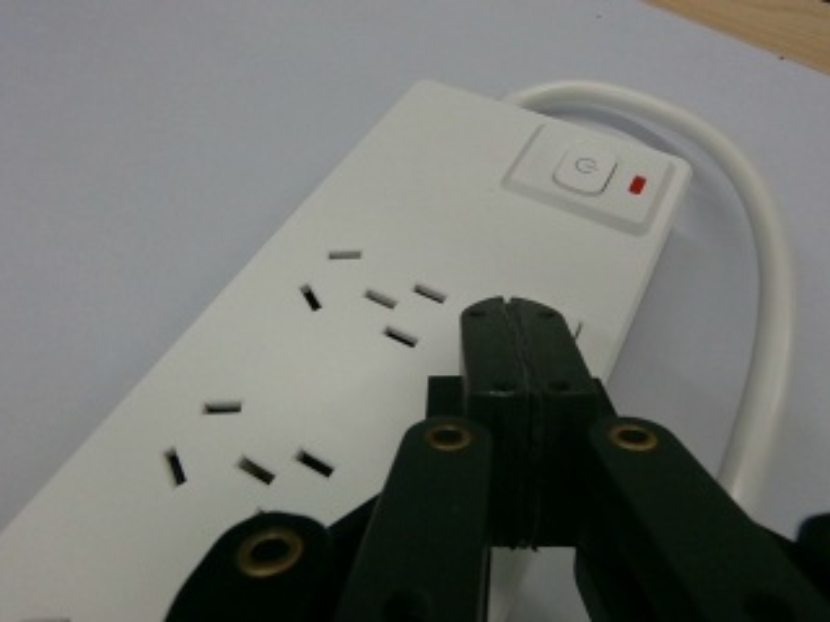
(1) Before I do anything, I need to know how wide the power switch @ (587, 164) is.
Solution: 0.5 inches
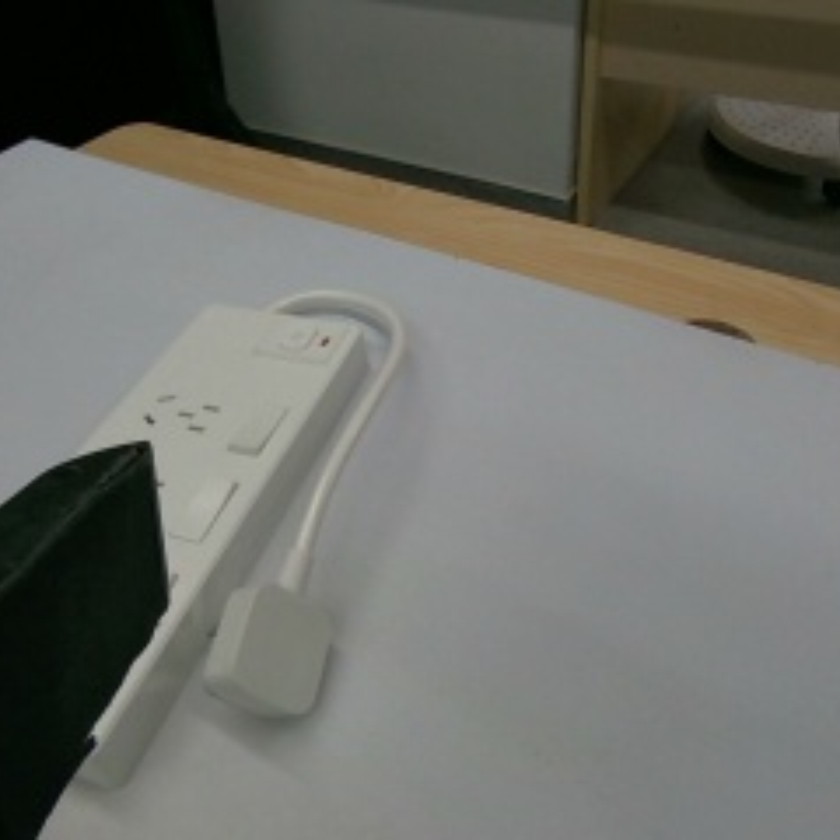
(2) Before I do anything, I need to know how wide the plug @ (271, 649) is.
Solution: 1.5 inches
